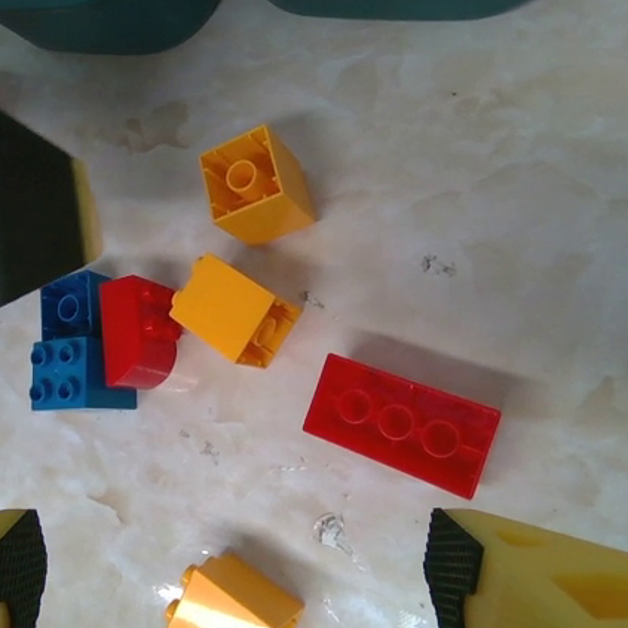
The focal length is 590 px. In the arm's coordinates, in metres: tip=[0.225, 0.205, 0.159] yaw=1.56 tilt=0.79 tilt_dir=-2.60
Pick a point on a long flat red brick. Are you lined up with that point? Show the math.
Long flat red brick: at (401, 423)
Spot straight below the gripper: (414, 478)
Error right in the image ≈ 0.001 m
Error up in the image ≈ 0.020 m
Image right, in the arm's axes = (cos(yaw), sin(yaw)) = (cos(1.56), sin(1.56)) = (0.011, 1.000)
Image up, in the arm's axes = (-sin(yaw), cos(yaw)) = (-1.000, 0.011)
Move = error right * image right + error up * image up = 0.001 * (0.011, 1.000) + 0.020 * (-1.000, 0.011) = (-0.020, 0.001) m
Target = tip + move = (0.225, 0.205) + (-0.020, 0.001) = (0.205, 0.206) m
Length of the move = sqrt((-0.020)^2 + 0.001^2) = 0.02002 m
Lined up (within 0.02 m)? 0.02002 >= 0.02, so no
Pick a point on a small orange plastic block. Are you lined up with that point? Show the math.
Small orange plastic block: at (230, 616)
Spot straight below the gripper: (414, 478)
Error right in the image ≈ -0.062 m
Error up in the image ≈ -0.050 m
Image right, in the arm's axes = (cos(yaw), sin(yaw)) = (cos(1.56), sin(1.56)) = (0.011, 1.000)
Image up, in the arm's axes = (-sin(yaw), cos(yaw)) = (-1.000, 0.011)
Move = error right * image right + error up * image up = -0.062 * (0.011, 1.000) + (-0.050) * (-1.000, 0.011) = (0.049, -0.063) m
Target = tip + move = (0.225, 0.205) + (0.049, -0.063) = (0.274, 0.142) m
Length of the move = sqrt(0.049^2 + (-0.063)^2) = 0.080 m
Lined up (within 0.02 m)? 0.080 >= 0.02, so no
